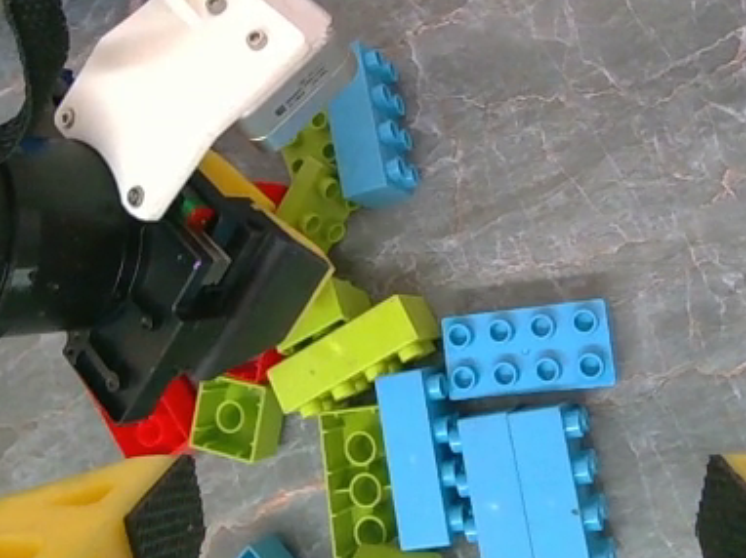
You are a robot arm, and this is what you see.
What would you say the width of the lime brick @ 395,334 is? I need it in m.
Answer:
0.025 m
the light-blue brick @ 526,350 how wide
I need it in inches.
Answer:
1.2 in
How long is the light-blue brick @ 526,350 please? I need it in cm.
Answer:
6.2 cm
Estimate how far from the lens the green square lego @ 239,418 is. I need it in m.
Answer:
0.320 m
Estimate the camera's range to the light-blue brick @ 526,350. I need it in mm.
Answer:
285 mm
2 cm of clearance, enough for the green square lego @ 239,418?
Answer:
no
